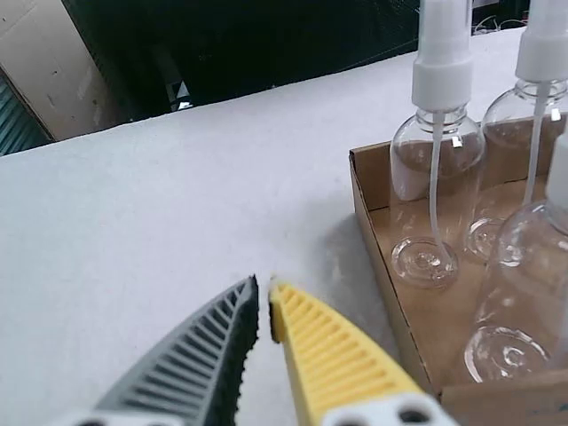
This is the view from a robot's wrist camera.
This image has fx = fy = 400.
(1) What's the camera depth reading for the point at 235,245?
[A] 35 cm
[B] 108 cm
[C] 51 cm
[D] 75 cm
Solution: [A]
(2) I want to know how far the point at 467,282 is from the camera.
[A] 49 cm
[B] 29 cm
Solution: [B]
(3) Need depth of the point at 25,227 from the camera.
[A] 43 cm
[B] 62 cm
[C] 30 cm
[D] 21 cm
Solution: [A]
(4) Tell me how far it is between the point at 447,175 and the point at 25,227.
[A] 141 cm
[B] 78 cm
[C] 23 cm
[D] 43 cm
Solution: [D]
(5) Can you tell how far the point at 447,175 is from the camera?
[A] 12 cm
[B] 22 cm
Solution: [B]
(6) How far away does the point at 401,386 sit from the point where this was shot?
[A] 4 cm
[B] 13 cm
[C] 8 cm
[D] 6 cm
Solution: [C]
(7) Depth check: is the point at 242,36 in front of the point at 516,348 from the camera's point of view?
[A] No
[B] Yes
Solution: [A]
